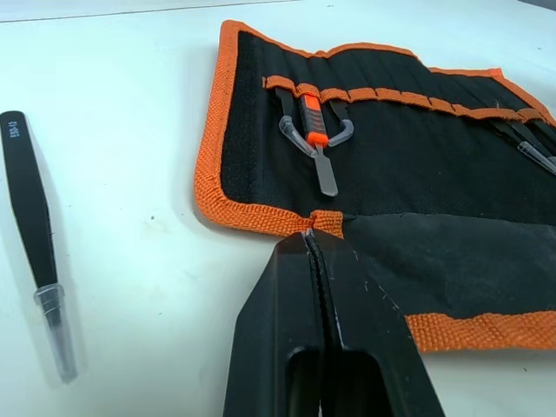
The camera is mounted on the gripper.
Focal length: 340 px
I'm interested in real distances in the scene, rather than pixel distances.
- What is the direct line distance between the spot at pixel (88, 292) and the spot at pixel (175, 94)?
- around 114 millimetres
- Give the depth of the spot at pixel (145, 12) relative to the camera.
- around 236 millimetres
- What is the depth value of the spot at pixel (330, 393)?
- around 61 millimetres
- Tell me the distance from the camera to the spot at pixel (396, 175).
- around 142 millimetres
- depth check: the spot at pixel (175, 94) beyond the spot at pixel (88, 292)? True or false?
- true
